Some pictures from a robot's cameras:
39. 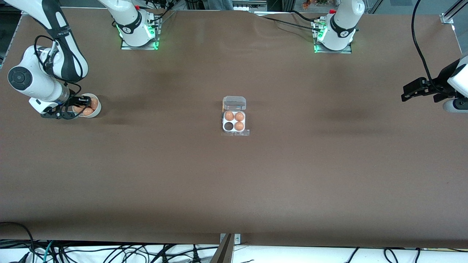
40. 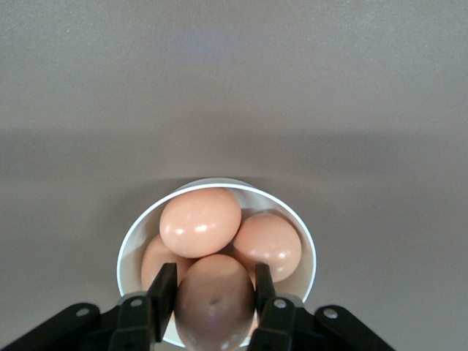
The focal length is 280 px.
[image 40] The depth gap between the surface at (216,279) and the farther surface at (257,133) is 0.043 m.
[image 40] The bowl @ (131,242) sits 0.165 m from the camera.
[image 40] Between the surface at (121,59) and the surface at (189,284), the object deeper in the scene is the surface at (121,59).
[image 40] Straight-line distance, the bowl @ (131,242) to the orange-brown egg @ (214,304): 0.063 m.
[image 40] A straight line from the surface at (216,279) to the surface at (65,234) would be 0.123 m long.
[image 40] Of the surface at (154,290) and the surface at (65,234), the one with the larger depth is the surface at (65,234).
